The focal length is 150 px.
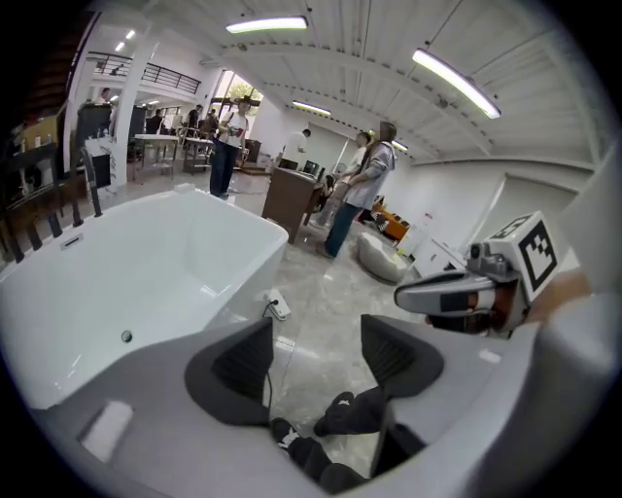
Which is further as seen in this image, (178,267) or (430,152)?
(430,152)

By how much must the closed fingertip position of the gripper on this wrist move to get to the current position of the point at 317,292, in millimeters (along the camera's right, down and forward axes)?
(20, 340, 1129)

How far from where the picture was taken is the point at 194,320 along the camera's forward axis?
0.235m

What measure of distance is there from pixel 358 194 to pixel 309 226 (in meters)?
1.199

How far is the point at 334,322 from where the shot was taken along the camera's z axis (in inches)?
40.44

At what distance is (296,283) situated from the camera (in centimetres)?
123.6

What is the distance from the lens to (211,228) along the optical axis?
0.731 metres

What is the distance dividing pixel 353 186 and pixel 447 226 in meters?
2.566

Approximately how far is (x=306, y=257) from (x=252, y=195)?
2.002m

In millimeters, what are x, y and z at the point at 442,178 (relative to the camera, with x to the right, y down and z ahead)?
(3404, -1824, 2905)

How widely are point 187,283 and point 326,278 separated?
1157mm

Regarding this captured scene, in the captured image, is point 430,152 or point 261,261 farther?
point 430,152

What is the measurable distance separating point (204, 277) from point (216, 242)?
0.251 meters

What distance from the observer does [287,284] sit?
1.184 meters

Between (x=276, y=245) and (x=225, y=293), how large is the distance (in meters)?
0.292

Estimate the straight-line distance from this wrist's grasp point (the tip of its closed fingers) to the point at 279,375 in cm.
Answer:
80.4

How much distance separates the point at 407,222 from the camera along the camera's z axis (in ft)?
13.207

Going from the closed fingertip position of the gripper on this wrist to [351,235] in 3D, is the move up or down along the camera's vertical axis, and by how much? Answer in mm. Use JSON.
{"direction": "up", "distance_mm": 283}

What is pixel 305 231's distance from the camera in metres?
2.225

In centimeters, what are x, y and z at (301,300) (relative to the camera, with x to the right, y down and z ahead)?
(-9.6, 41.4, 110.2)

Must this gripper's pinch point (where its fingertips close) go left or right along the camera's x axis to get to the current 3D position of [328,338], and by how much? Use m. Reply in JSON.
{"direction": "right", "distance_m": 0.086}

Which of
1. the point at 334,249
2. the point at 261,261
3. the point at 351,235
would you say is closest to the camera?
the point at 261,261

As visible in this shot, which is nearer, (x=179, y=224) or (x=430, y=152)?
(x=179, y=224)

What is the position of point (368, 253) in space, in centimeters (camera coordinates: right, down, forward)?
(73.1, 8.2, 188.0)

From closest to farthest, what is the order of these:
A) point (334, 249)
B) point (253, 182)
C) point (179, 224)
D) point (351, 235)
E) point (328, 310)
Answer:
point (179, 224)
point (328, 310)
point (334, 249)
point (351, 235)
point (253, 182)

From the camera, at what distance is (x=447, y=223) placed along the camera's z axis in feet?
7.948

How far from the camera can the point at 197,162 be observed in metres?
2.535
